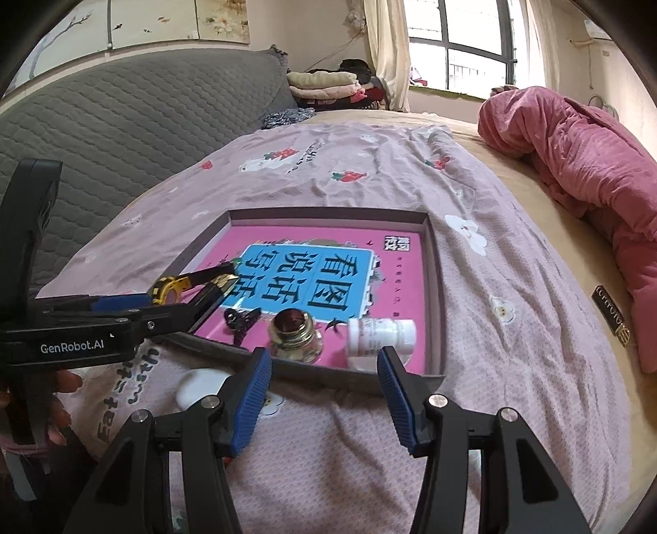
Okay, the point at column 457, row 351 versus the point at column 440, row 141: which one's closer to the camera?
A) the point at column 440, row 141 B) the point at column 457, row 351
B
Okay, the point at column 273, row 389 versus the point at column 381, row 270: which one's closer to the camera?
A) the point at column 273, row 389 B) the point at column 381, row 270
A
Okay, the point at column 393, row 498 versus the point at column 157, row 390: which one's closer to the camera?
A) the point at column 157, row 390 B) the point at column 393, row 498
B
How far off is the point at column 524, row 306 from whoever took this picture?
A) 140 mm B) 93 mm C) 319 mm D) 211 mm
D
